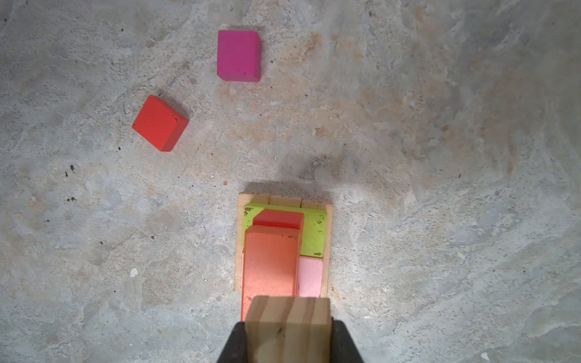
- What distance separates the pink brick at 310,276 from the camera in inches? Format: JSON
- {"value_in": 7.2}
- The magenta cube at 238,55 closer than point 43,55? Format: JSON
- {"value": true}
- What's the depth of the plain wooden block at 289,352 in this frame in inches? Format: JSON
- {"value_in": 3.2}
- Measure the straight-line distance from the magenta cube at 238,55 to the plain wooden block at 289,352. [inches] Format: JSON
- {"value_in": 7.2}
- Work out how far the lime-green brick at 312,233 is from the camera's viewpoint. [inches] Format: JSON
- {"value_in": 7.1}
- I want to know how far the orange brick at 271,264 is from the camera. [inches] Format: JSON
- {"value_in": 5.4}
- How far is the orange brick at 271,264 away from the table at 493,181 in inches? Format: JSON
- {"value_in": 7.0}
